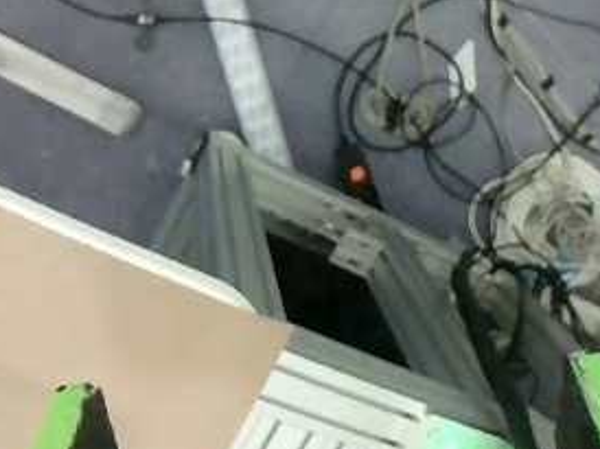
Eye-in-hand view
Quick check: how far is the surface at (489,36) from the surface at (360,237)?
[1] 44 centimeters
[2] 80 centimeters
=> [1]
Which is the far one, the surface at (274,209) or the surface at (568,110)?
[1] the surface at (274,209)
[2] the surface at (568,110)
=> [2]
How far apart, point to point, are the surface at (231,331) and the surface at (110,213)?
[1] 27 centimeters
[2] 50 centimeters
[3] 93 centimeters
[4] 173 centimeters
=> [3]
